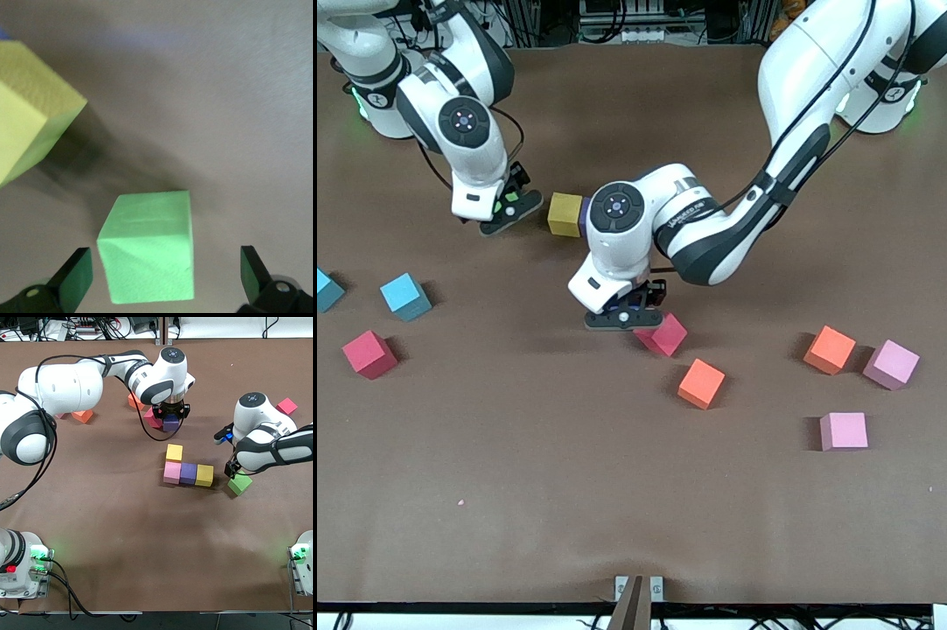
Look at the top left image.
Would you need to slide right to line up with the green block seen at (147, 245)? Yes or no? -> No.
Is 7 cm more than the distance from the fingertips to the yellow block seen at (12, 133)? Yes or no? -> No.
